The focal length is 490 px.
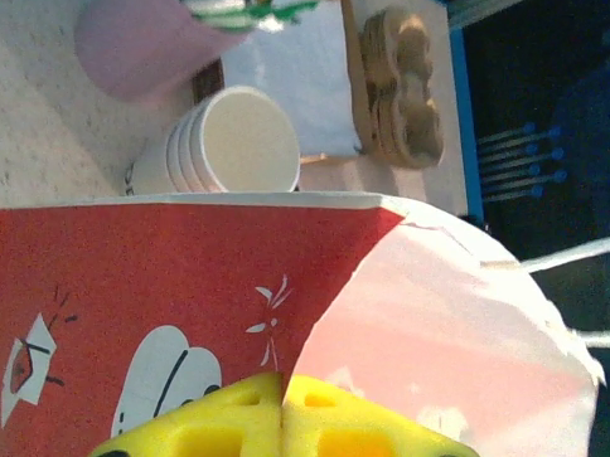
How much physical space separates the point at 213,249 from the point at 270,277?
2.1cm

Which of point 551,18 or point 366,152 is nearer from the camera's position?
point 366,152

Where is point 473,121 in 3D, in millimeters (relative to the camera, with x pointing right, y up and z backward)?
(314, 201, -932)

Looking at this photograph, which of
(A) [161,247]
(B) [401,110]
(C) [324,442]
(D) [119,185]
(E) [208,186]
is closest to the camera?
(C) [324,442]

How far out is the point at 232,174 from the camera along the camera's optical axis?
0.351 metres

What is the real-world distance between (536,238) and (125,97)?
2.280 feet

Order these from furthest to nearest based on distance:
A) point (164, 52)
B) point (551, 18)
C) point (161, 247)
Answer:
point (551, 18) → point (164, 52) → point (161, 247)

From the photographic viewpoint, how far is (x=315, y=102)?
0.583 m

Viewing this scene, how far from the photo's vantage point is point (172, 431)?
0.068 m

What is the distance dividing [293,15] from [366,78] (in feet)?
1.174

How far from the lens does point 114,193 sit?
1.415 feet

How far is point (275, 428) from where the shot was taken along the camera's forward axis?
69mm

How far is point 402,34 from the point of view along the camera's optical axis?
2.255ft

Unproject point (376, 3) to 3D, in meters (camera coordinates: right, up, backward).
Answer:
(0.109, 0.348, -0.755)

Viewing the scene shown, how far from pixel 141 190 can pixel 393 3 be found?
583mm

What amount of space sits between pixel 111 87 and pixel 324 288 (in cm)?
40.1

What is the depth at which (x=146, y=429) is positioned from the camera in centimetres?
6.8

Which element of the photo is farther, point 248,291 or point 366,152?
point 366,152

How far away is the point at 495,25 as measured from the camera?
0.909 meters

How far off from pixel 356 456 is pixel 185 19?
32.5 cm

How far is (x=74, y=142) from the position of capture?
0.413 metres

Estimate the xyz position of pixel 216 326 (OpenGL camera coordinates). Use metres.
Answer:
(-0.021, -0.023, -0.112)

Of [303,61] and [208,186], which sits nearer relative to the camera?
[208,186]
